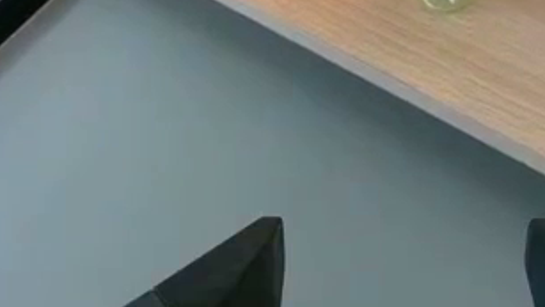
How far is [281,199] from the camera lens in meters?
0.253

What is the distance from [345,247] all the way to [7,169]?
16.9cm

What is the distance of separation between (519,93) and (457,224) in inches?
2.42

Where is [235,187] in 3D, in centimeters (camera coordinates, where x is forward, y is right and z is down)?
(26.1, -1.6, 1.5)

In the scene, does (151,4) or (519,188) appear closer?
(519,188)

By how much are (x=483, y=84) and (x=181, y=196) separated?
5.51 inches

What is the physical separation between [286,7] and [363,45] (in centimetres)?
3.8

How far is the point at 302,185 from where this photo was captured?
0.254 meters

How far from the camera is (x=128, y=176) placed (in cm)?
27.6

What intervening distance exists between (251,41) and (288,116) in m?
0.050

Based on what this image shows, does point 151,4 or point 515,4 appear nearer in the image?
point 515,4

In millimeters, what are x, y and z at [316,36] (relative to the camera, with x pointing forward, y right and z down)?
(231, 18, -47)

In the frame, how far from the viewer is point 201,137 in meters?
0.277

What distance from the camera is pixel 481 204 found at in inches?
9.09

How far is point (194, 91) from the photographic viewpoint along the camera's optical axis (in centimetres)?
28.9

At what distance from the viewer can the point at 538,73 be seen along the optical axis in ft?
0.656

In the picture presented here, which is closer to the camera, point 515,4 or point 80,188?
point 515,4

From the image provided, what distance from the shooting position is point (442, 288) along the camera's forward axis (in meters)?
0.220

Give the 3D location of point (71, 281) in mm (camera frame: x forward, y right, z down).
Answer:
(260, -84, 54)

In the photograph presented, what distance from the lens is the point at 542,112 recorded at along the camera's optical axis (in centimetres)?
19.3
